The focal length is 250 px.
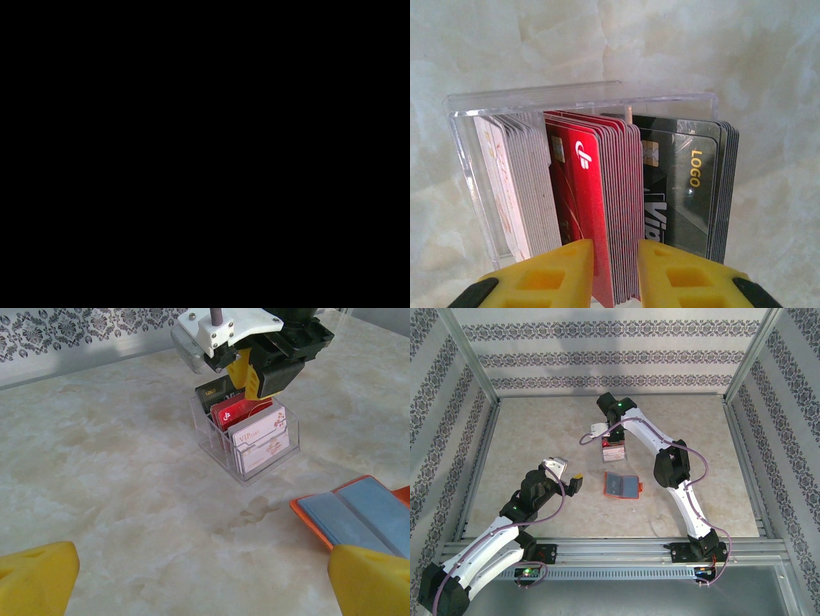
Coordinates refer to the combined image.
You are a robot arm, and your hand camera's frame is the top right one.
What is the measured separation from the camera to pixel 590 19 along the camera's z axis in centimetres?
13.3

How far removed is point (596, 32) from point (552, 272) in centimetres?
11.9

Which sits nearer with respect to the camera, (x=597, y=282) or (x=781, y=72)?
(x=597, y=282)

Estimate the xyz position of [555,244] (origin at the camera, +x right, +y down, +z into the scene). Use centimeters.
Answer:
(-2.6, 3.8, 10.9)

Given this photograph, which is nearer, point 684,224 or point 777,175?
point 684,224

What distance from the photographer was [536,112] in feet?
0.309

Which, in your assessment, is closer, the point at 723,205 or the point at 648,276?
the point at 648,276

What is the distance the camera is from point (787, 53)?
166 mm

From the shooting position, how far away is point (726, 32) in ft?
0.500

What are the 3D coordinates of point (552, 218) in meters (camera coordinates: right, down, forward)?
(-0.026, 0.026, 0.104)

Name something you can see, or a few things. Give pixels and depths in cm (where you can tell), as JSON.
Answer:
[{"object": "red cards", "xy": [583, 193], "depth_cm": 10.1}, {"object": "clear tray", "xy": [571, 99]}]

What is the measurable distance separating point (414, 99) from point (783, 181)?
10.14 inches

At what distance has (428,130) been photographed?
0.133 m

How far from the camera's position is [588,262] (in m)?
0.080

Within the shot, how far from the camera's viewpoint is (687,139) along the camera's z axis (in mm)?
95

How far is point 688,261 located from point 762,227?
0.607ft

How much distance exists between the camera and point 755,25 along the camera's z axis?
6.10 inches

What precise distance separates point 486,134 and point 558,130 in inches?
1.35
